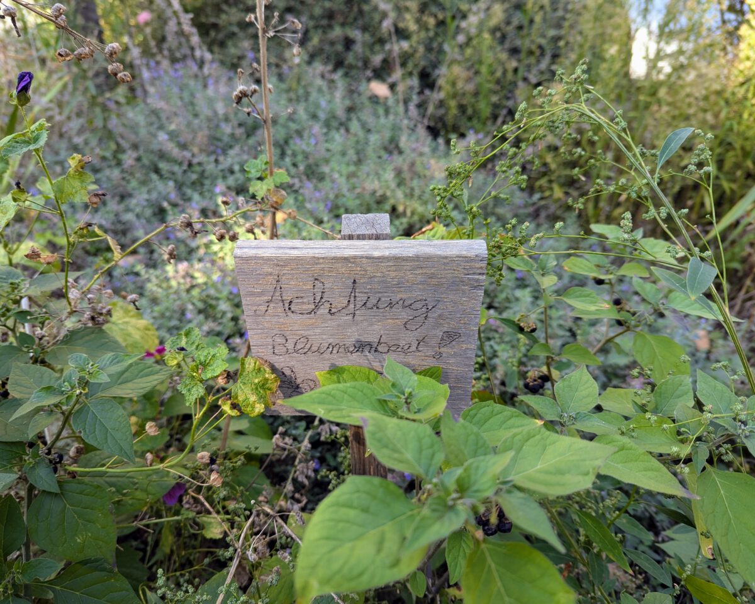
more remote of the green leaf @ (358, 540) and the wooden post: the wooden post
point-to-point distance the green leaf @ (358, 540)–the wooden post @ (377, 234): 334 mm
the wooden post width across: 51 mm
the green leaf @ (358, 540)_width: 65 mm
